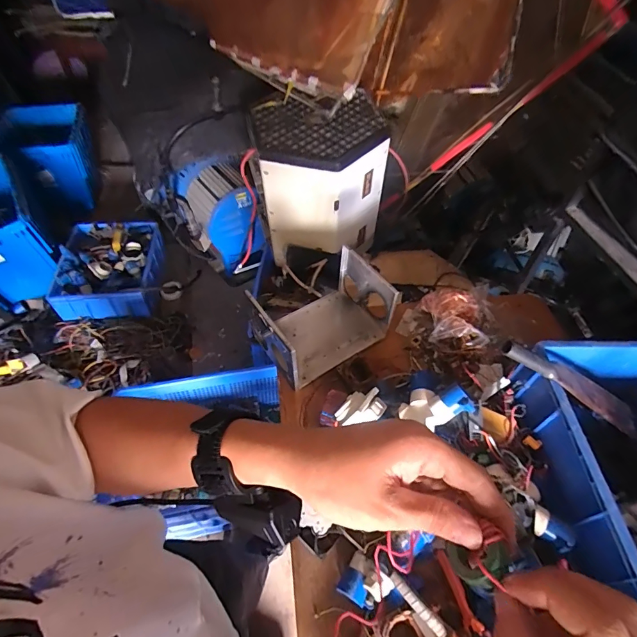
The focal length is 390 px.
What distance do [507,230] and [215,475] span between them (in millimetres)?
1721

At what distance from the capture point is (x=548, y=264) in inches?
64.24

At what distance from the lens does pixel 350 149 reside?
1.317 meters

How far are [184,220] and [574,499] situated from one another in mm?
1846

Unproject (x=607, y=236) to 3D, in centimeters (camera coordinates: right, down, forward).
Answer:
(79.5, -22.7, 106.6)

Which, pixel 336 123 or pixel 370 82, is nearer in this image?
pixel 336 123

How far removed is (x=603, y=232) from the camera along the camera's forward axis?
42.42 inches

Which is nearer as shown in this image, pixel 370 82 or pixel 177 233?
pixel 370 82

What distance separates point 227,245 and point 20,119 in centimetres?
132.9

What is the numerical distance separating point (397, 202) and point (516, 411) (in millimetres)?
1262

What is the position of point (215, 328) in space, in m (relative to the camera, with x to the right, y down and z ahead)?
(-0.532, 0.051, 1.991)

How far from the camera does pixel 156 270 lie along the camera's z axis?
1944 millimetres

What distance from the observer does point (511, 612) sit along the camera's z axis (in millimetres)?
192

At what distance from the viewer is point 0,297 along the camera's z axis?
1.761m

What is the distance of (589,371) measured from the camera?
891 mm

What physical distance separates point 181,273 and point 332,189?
42.40 inches

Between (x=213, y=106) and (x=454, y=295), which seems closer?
(x=454, y=295)

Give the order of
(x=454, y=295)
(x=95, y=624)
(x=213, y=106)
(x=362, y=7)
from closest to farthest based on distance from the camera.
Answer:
(x=95, y=624) < (x=454, y=295) < (x=362, y=7) < (x=213, y=106)

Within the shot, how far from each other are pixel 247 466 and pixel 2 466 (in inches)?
6.40

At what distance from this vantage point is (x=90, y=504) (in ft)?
1.055

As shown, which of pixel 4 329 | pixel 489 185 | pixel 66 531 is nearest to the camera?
pixel 66 531

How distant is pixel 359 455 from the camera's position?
218 millimetres

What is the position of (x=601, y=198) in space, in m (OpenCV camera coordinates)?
(0.745, -0.316, 1.020)
